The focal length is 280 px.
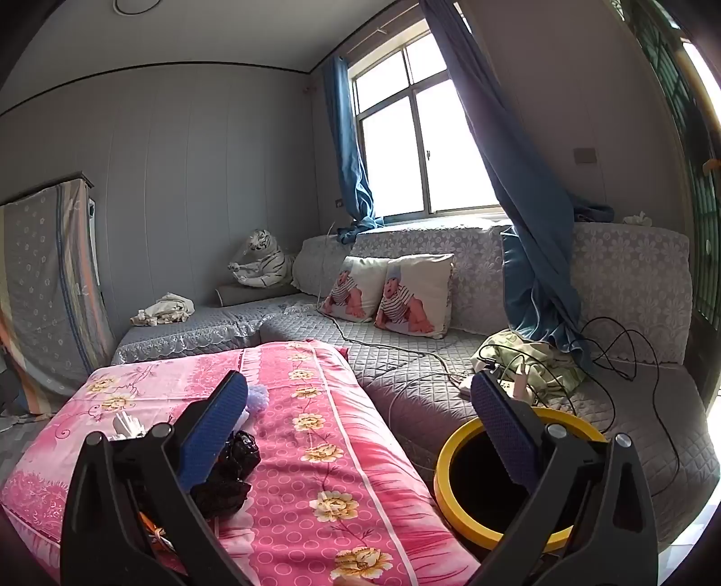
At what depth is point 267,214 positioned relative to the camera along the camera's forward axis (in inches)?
98.85

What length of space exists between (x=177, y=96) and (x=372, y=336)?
9.345 feet

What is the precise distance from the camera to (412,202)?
6.581 feet

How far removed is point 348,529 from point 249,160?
9.257 ft

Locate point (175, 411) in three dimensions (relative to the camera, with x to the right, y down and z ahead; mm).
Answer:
(-348, 223, 401)

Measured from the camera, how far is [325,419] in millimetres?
391

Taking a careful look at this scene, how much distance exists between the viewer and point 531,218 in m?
0.837

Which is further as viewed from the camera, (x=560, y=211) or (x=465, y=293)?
(x=465, y=293)

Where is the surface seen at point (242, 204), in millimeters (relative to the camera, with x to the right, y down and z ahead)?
(-1107, -829, 2340)

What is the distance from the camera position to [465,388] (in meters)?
0.632

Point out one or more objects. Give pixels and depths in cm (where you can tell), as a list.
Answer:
- crumpled greenish cloth (541, 356): 62.5 cm
- yellow-rimmed bin (451, 492)
- grey quilted sofa (406, 360): 88.8 cm
- plush white tiger (262, 261): 229.0 cm

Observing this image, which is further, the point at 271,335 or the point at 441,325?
the point at 271,335

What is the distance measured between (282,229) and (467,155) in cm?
182.6

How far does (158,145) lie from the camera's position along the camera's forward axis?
175.0 cm

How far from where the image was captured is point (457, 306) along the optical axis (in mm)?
1188

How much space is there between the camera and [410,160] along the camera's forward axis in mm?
1942

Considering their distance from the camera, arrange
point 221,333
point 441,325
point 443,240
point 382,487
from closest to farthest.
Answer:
point 382,487 < point 441,325 < point 443,240 < point 221,333

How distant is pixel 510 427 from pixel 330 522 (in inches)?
9.22
